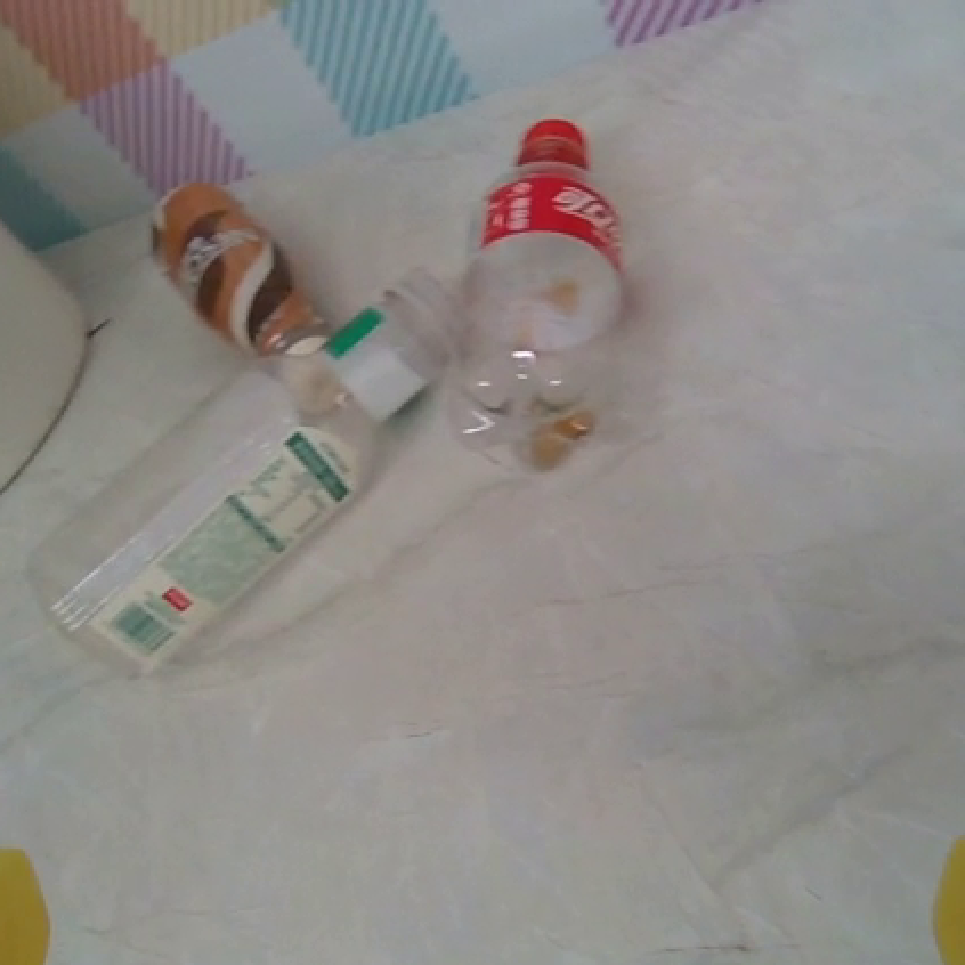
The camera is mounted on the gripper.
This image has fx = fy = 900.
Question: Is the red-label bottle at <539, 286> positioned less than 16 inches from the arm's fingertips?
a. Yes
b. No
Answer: a.

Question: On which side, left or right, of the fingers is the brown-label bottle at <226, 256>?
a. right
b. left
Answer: b.

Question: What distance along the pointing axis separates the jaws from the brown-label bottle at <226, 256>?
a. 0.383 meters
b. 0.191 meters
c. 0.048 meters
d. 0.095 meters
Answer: a.

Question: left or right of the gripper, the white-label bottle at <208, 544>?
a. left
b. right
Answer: a.

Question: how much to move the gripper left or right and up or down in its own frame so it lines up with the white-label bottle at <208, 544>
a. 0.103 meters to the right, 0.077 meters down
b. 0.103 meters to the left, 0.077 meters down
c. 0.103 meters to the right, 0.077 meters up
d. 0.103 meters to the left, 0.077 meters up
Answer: b.

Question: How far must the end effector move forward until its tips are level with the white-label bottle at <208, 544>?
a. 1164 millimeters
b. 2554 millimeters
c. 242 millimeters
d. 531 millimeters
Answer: c.

